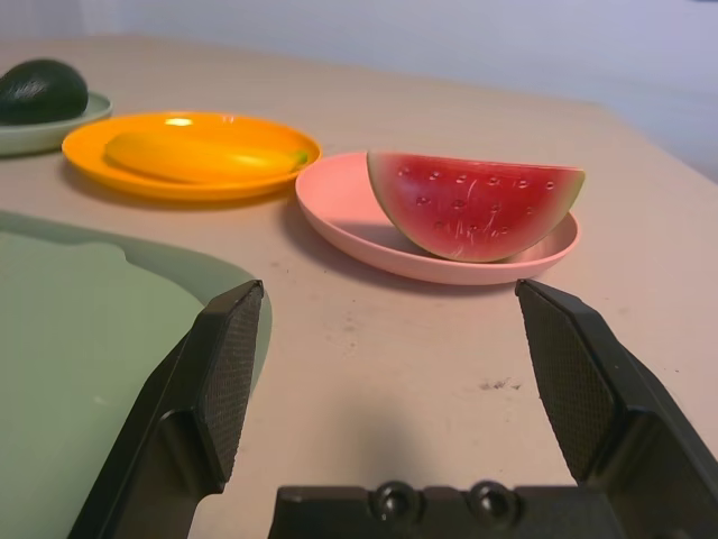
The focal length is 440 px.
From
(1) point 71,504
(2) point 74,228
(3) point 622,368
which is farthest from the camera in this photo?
(2) point 74,228

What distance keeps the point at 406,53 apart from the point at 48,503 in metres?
0.85

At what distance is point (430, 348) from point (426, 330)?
0.53 inches

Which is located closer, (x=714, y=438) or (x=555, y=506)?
(x=555, y=506)

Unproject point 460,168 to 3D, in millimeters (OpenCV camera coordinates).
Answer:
(55, -51, 224)

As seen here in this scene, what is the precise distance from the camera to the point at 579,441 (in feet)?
0.29

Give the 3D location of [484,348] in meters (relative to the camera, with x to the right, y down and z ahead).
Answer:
(0.064, 0.039, 0.215)

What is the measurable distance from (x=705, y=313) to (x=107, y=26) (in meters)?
1.12

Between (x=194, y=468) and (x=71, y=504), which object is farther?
(x=71, y=504)

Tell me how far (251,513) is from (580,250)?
10.36 inches

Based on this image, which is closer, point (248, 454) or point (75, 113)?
point (248, 454)

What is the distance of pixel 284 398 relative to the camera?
0.576ft

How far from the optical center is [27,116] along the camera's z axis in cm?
34.4

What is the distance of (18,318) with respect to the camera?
187mm

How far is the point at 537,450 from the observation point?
168 mm

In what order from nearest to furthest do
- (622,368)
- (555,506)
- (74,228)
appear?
(555,506) < (622,368) < (74,228)

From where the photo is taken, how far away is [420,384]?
0.19m

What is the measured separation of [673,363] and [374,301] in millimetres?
152

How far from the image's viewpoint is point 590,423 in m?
0.09

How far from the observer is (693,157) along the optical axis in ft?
2.55

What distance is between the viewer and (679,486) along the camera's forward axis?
0.07 metres

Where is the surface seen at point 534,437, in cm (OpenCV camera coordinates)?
(7.2, 6.7, 17.4)

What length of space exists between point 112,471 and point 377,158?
0.19 metres
